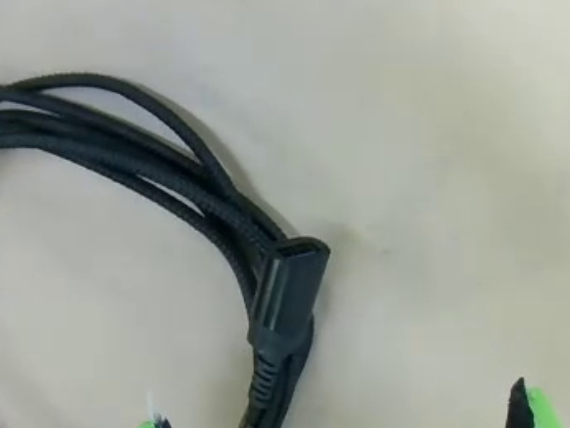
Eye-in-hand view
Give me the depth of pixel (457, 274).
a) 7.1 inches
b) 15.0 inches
a

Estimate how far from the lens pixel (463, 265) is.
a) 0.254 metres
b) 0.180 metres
b

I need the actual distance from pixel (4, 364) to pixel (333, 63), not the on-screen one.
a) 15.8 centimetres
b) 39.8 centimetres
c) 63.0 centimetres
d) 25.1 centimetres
a

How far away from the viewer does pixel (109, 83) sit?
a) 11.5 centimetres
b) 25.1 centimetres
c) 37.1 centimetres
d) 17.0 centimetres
d

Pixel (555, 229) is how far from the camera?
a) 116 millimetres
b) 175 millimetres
b

